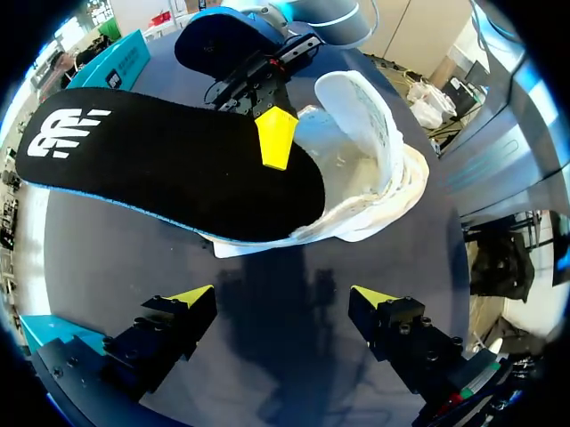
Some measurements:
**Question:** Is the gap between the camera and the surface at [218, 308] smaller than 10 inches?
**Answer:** yes

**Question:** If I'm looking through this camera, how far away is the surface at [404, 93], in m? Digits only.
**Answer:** 1.43

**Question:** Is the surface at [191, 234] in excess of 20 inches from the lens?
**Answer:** no

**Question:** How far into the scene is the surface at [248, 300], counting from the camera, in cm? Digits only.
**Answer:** 19

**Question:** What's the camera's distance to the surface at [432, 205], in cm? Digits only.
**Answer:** 23

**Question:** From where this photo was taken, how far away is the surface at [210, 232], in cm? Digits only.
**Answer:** 8

